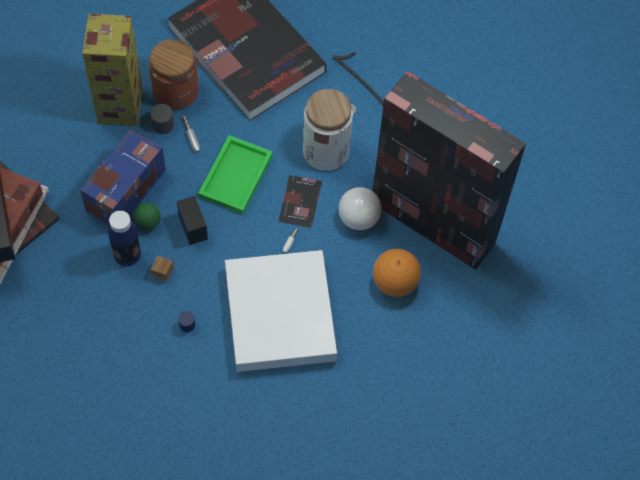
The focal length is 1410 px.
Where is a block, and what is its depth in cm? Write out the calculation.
Position in the image: (192, 220)
Opposite edges: (184, 199), (200, 241)
Apparent size = √((200 - 184)² + (241 - 199)²) = 45 px
Real size ≈ 7.0 cm
Depth = focal length · real size / apparent size = 1410 · 7.0 / 45 = 219.3 cm
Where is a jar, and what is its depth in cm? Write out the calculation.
Position in the image: (327, 129)
Opposite edges: (304, 129), (351, 130)
Apparent size = √((351 - 304)² + (130 - 129)²) = 47 px
Real size ≈ 7.3 cm
Depth = focal length · real size / apparent size = 1410 · 7.3 / 47 = 219.0 cm
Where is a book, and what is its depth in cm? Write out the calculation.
Position in the image: (248, 51)
Opposite edges: (211, 76), (281, 14)
Apparent size = √((281 - 211)² + (76 - 14)²) = 94 px
Real size ≈ 16.3 cm
Depth = focal length · real size / apparent size = 1410 · 16.3 / 94 = 244.5 cm
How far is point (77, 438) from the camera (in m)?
2.055
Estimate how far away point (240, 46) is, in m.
2.338
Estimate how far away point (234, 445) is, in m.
2.057
